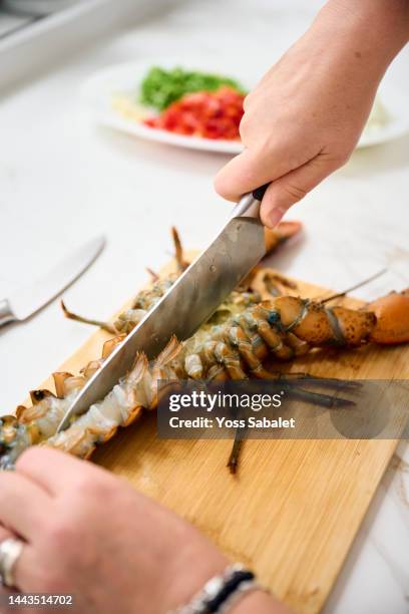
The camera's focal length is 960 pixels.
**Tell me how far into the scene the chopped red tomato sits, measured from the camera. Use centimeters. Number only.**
90

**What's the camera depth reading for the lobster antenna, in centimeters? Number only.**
72

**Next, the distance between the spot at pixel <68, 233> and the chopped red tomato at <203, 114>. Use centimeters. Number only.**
20

